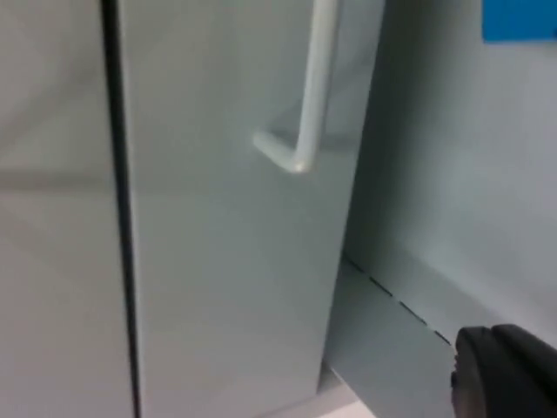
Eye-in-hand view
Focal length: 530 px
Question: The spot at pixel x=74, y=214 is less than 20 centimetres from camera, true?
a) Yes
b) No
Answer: a) Yes

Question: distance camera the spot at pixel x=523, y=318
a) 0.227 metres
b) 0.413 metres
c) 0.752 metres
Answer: a) 0.227 metres

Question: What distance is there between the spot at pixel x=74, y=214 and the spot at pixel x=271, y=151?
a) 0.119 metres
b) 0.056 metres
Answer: b) 0.056 metres

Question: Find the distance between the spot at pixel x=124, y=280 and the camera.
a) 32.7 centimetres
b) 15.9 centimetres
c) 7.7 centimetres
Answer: b) 15.9 centimetres

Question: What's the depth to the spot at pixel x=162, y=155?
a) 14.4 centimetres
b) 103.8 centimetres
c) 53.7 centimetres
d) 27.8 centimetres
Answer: a) 14.4 centimetres

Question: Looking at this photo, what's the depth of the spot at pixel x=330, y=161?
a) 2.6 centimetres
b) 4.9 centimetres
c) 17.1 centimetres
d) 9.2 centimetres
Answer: c) 17.1 centimetres

